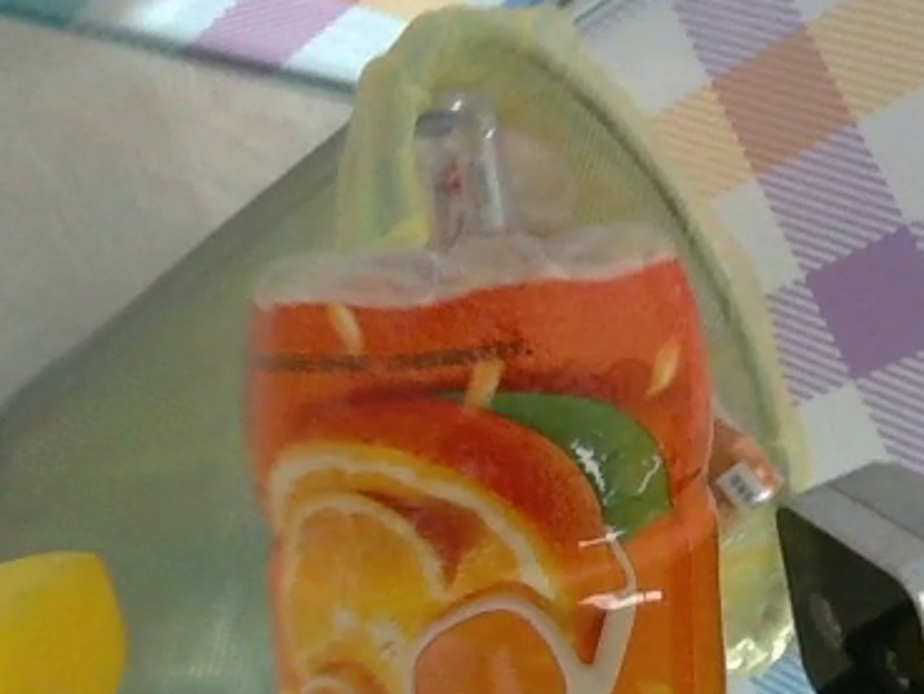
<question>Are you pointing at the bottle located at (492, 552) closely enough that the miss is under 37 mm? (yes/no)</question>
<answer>Yes</answer>
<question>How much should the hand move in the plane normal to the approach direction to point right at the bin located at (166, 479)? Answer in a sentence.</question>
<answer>You'd move 153 mm to the left and 156 mm down.</answer>
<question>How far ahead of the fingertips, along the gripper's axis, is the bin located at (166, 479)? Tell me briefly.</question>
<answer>202 mm more.</answer>
